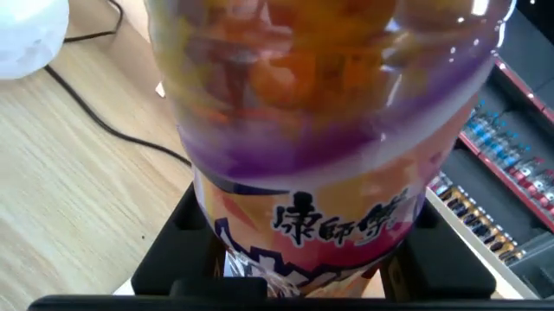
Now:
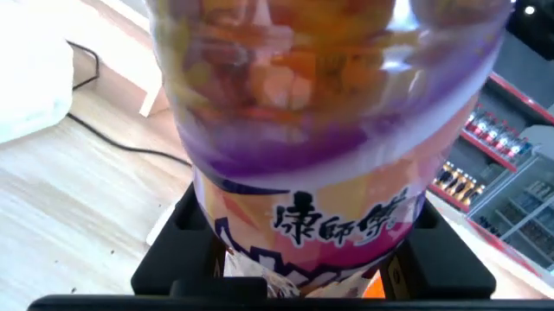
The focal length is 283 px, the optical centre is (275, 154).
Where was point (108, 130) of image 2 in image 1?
[103, 103]
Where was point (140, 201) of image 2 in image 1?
[112, 224]
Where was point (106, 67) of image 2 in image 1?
[127, 23]
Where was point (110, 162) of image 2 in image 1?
[86, 152]
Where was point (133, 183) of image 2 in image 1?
[112, 191]
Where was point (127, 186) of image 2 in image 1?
[100, 194]
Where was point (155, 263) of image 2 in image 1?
on the gripper
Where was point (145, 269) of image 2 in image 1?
on the gripper
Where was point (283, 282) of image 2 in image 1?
moved
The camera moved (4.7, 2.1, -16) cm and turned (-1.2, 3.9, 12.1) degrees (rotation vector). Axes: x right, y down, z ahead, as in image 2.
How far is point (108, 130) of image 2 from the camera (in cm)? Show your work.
In image 1: (103, 103)
Lens distortion: small
Corrected for the turn = (103, 103) rotated by (1.2, -3.9, -12.1) degrees = (67, 136)
Disparity in x = 67 − 108 = -41 px
Pixels from centre = 67 − 275 = -208 px
Depth = (focal length × move right − pixels from centre × move ahead) ÷ disparity = (283 × 4.7 − (-208) × (-16)) ÷ (-41) = (1330.1 − 3328) ÷ (-41) = -1997.9 ÷ (-41) = 48.7 cm
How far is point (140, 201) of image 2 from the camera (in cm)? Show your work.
In image 1: (112, 224)
Lens distortion: small
Corrected for the turn = (112, 224) rotated by (1.2, -3.9, -12.1) degrees = (105, 256)
Disparity in y = 256 − 201 = 55 px
Pixels from centre = 256 − 154 = 102 px
Depth = (focal length × move down − pixels from centre × move ahead) ÷ disparity = (283 × 2.1 − 102 × (-16)) ÷ 55 = (594.3 − (-1632)) ÷ 55 = 2226.3 ÷ 55 = 40.5 cm
